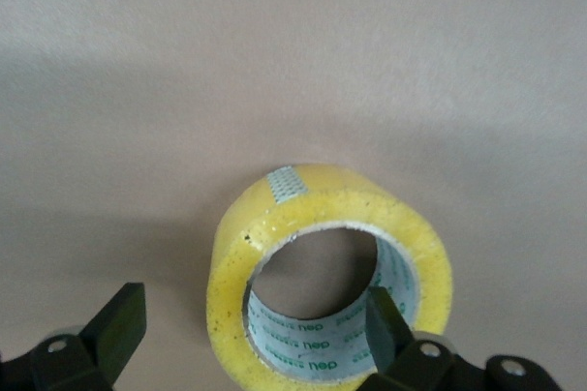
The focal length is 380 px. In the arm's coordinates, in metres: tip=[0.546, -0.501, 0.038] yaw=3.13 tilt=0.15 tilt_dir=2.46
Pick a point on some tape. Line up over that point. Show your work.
Tape: at (271, 351)
Where the gripper would land: (256, 306)
Error right in the picture ≈ 0.006 m
Error up in the picture ≈ -0.028 m
Picture right, in the arm's axes = (cos(yaw), sin(yaw)) = (cos(3.13), sin(3.13)) = (-1.000, 0.012)
Picture up, in the arm's axes = (-sin(yaw), cos(yaw)) = (-0.012, -1.000)
Move = error right * picture right + error up * picture up = 0.006 * (-1.000, 0.012) + (-0.028) * (-0.012, -1.000) = (-0.006, 0.028) m
Goal = tip + move = (0.546, -0.501) + (-0.006, 0.028) = (0.540, -0.473) m
Distance to move = sqrt((-0.006)^2 + 0.028^2) = 0.029 m
Lined up to begin with (within 0.02 m)? 0.029 >= 0.02, so no
